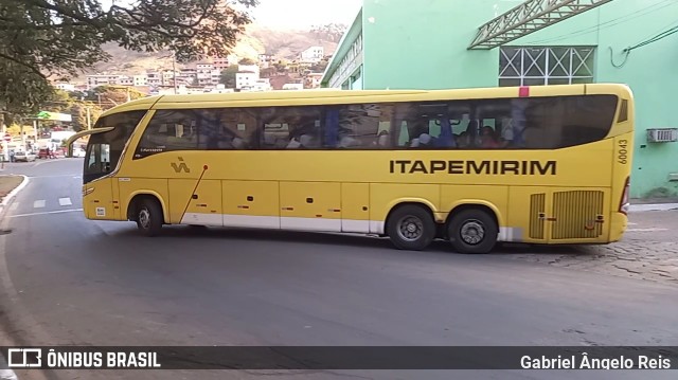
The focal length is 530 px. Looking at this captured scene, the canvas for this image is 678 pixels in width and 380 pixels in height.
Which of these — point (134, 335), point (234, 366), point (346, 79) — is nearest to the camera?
point (234, 366)

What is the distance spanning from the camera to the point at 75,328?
5496 millimetres

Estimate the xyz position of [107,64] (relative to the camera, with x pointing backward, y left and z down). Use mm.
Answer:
(-16609, 7258, -3953)

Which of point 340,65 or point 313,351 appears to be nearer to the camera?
point 313,351

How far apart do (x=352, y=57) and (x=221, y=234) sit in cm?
1367

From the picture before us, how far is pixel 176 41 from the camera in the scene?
40.9 feet

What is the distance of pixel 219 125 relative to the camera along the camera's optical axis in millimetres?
11219

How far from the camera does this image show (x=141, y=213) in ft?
39.3

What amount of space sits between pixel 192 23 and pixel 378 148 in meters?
5.07

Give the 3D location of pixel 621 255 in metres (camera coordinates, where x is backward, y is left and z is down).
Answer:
(-9.52, -5.07, 1.18)

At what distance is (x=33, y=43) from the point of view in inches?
429

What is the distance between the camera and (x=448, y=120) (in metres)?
9.68

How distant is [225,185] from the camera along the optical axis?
11.2 m

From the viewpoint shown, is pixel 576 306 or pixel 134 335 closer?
pixel 134 335

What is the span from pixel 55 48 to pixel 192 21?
4.85 metres

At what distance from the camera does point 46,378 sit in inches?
169

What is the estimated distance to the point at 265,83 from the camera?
69.4 meters

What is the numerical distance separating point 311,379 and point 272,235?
769cm

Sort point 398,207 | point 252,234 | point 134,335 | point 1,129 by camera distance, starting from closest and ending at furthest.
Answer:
point 134,335
point 398,207
point 252,234
point 1,129

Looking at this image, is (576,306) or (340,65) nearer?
(576,306)

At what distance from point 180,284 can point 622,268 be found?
6849mm

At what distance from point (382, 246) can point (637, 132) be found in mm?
12345

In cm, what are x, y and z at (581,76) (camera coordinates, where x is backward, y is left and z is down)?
(-1830, -836, -392)
